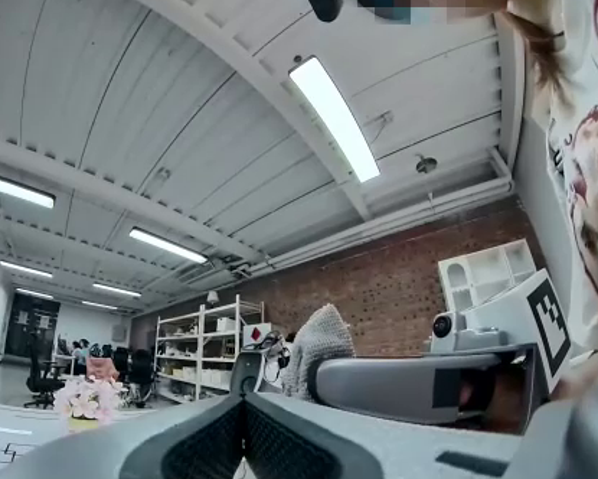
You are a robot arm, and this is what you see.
Prompt: Is the spot at pixel (375, 349) at a shallower depth than the spot at pixel (192, 277)?
(1) No
(2) Yes
Response: 2

Prompt: 8 metres — is the spot at pixel (77, 322) closer than that to the camera?
(1) Yes
(2) No
Response: 1

Prompt: Please report the distance between the lens and the spot at pixel (329, 292).
(1) 3.2 metres
(2) 1.6 metres
Response: 1

Prompt: Which would the camera see as farther away: the spot at pixel (104, 342) or the spot at pixel (402, 253)?
(1) the spot at pixel (104, 342)
(2) the spot at pixel (402, 253)
Response: 1

